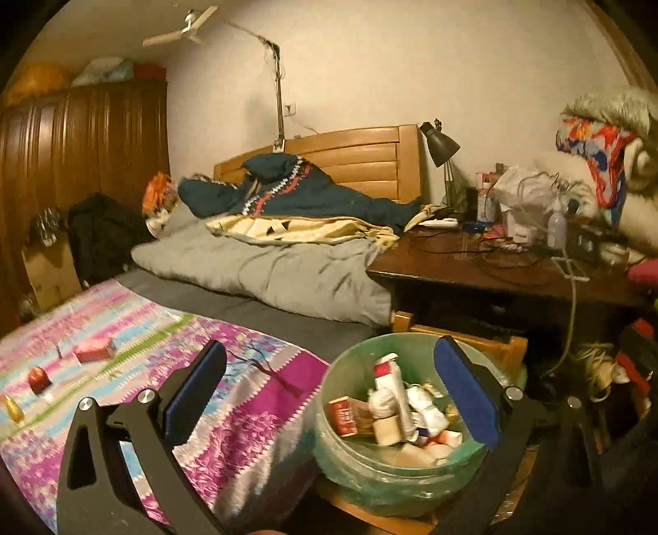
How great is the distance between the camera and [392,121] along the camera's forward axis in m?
1.091

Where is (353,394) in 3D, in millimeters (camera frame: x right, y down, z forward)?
(33, 192, 360)

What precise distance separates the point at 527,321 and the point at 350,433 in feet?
1.859

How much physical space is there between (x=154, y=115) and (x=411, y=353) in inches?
115.03

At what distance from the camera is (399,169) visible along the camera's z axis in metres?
1.105

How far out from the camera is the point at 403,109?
1040 mm

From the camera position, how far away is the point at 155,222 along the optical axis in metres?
1.429

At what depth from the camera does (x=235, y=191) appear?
1383 millimetres

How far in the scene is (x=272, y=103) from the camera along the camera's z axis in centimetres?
133.7

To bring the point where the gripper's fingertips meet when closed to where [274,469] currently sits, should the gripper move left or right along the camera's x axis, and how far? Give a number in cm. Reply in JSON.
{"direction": "left", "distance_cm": 7.5}

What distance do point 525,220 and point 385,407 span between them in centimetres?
67.4

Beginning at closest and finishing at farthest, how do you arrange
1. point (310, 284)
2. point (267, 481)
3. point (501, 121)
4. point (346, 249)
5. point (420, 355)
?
point (267, 481) → point (420, 355) → point (310, 284) → point (346, 249) → point (501, 121)

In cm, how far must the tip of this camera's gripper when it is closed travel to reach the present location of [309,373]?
31.4

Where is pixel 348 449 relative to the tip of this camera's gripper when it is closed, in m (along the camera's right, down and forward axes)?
(0.018, 0.147, 0.082)

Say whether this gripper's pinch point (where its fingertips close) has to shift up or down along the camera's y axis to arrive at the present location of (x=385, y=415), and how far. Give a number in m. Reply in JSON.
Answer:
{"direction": "down", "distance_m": 0.172}

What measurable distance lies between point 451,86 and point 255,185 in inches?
46.08

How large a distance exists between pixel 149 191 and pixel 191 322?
1.711 meters

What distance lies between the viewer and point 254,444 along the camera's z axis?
0.274 m

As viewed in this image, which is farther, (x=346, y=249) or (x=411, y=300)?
(x=346, y=249)

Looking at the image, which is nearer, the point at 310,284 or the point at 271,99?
the point at 310,284

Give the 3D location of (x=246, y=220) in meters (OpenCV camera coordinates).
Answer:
(-0.351, -0.211, 0.985)

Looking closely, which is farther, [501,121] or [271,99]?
[271,99]

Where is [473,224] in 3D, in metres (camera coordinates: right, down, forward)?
(0.533, -0.176, 0.827)

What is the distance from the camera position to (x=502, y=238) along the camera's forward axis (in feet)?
2.206

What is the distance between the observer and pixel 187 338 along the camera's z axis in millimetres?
525

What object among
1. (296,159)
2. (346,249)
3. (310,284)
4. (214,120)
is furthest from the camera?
(214,120)

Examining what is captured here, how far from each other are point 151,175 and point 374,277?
2.504 metres
